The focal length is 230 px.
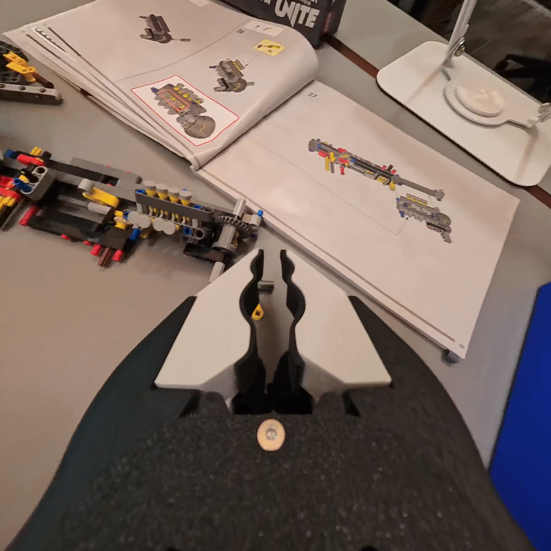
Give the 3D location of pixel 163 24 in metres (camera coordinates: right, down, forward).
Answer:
(-0.132, -0.296, 0.273)

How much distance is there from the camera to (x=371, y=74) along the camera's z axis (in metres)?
0.295

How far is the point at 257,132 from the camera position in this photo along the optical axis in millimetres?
230

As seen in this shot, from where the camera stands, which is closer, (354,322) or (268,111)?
(354,322)

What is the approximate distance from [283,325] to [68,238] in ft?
0.559

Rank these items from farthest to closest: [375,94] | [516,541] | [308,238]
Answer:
1. [375,94]
2. [308,238]
3. [516,541]

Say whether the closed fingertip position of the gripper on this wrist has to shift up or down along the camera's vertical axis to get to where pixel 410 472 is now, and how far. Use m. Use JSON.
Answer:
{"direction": "down", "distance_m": 0.053}

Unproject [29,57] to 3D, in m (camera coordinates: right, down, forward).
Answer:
(-0.248, -0.220, 0.233)

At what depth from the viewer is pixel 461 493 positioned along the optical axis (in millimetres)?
42

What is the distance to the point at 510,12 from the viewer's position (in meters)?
1.975

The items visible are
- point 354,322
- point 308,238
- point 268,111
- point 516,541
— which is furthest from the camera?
point 268,111

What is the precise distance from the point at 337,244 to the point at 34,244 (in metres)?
0.231

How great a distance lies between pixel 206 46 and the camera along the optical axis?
262 millimetres

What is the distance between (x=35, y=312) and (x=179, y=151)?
15.8 cm

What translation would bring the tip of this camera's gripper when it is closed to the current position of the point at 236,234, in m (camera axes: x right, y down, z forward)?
(-0.028, -0.016, 0.019)

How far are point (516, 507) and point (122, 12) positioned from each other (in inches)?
21.97

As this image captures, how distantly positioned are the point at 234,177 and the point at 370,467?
21.2 centimetres

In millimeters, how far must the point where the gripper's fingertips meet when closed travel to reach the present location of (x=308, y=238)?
55

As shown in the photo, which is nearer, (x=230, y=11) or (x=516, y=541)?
(x=516, y=541)

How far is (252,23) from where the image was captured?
0.881 feet

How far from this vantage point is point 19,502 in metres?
0.121

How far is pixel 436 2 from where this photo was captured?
1.528m

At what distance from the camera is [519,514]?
0.126m

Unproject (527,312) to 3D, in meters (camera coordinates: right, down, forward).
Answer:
(0.220, 0.032, 0.201)

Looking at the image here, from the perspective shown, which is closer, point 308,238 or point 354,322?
point 354,322

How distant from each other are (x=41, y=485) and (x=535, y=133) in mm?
559

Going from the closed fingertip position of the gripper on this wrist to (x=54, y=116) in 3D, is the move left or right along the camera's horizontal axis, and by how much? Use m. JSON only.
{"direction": "left", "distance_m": 0.201}
